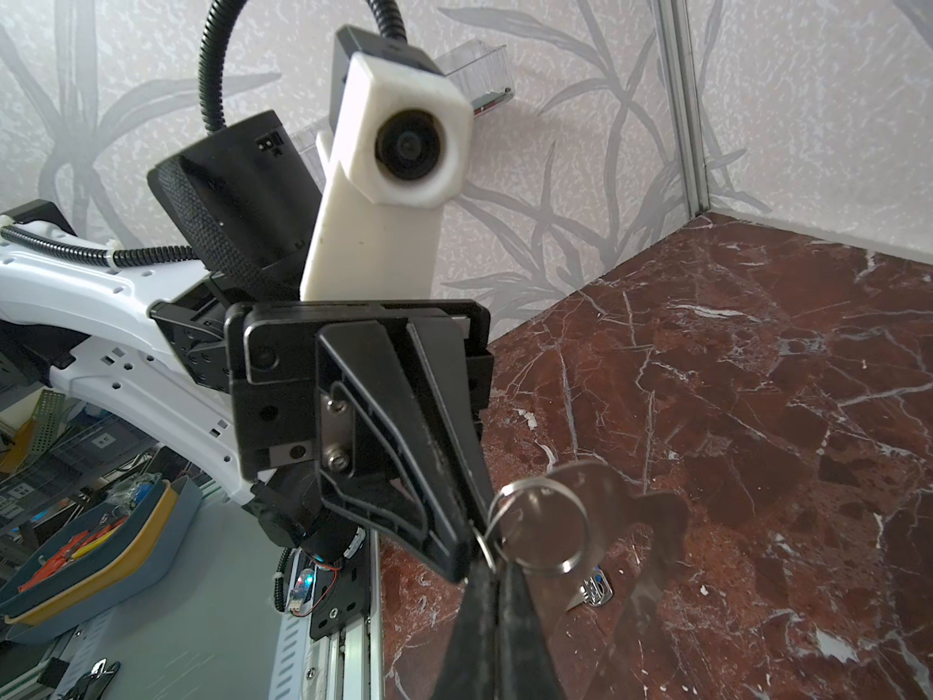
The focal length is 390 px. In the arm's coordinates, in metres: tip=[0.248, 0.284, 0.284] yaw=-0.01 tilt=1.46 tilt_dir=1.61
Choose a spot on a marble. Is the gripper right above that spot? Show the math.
Marble: at (818, 385)
Where the gripper would land: (487, 578)
Gap right in the image ≈ 0.245 m
Gap up in the image ≈ 0.257 m
Image right, in the arm's axes = (cos(yaw), sin(yaw)) = (cos(-0.01), sin(-0.01)) = (1.000, -0.010)
Image up, in the arm's axes = (-sin(yaw), cos(yaw)) = (0.010, 1.000)
Move = gap right × image right + gap up × image up = 0.245 × (1.000, -0.010) + 0.257 × (0.010, 1.000) = (0.248, 0.255) m
New position = tip + move = (0.248, 0.284) + (0.248, 0.255) = (0.496, 0.539) m
Distance to move = √(0.248² + 0.255²) = 0.356 m
Lined up (within 0.02 m)? 0.356 ≥ 0.02, so no
